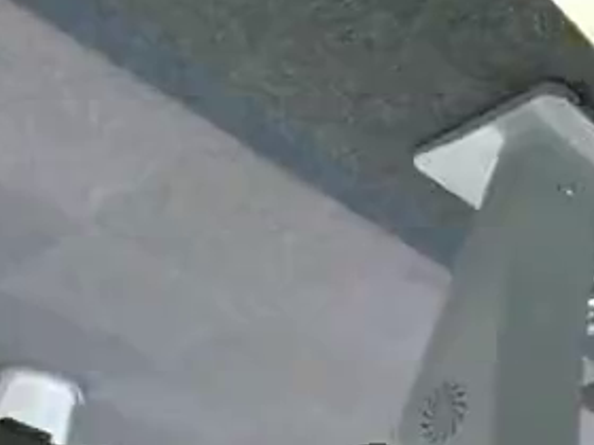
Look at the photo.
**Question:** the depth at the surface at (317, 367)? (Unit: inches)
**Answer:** 103.1 inches.

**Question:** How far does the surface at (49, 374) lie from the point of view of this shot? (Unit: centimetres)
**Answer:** 303.4 centimetres.

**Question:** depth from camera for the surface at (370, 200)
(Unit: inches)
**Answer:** 72.7 inches.

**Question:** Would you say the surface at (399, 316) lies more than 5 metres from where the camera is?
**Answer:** No.

